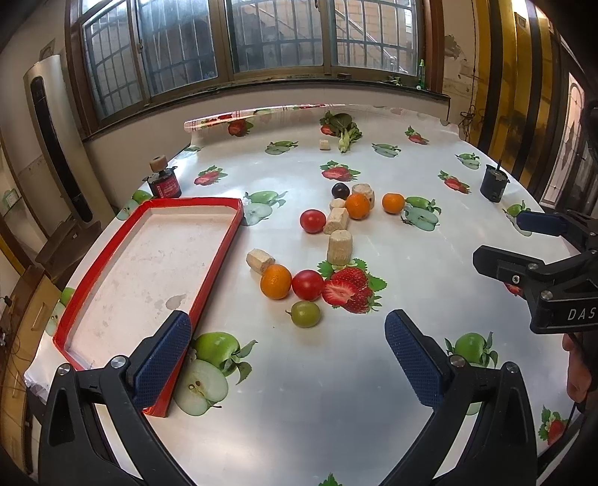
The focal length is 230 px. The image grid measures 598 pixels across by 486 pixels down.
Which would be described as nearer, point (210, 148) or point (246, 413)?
point (246, 413)

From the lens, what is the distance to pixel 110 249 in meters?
0.290

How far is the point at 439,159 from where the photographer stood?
0.473m

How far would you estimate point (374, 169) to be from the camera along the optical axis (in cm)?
42.9

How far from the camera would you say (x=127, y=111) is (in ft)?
4.108

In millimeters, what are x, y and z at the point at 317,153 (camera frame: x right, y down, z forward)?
(68, -211, 499)

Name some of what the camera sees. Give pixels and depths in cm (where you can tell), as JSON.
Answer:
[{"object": "dark red jar", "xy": [163, 182], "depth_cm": 37.5}, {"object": "leafy vegetable", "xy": [346, 131], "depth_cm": 52.6}, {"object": "black cup", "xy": [494, 184]}, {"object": "red-rimmed tray", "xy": [221, 254], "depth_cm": 26.7}, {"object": "green fruit", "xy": [305, 314], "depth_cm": 20.6}, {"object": "dark plum", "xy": [340, 190], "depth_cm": 34.5}]

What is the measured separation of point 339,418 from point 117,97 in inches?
91.76

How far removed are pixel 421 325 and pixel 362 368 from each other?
0.080 metres

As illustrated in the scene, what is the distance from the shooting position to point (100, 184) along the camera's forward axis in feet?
5.201

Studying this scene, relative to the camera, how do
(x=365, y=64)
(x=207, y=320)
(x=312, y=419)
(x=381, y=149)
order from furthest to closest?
(x=365, y=64)
(x=381, y=149)
(x=207, y=320)
(x=312, y=419)

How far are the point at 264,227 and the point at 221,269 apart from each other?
0.088 meters

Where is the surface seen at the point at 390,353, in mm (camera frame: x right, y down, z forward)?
(97, 102, 185)

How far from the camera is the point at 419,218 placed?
0.317 m

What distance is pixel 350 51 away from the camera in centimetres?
104.3

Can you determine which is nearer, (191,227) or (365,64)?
(191,227)

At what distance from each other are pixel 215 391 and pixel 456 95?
1.715 meters

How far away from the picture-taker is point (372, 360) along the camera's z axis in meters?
0.183
